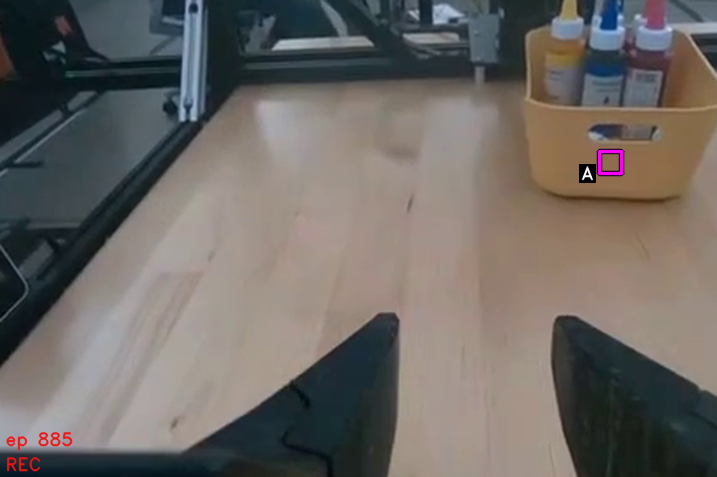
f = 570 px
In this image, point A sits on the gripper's right.
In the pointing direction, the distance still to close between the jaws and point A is 31.2 centimeters.
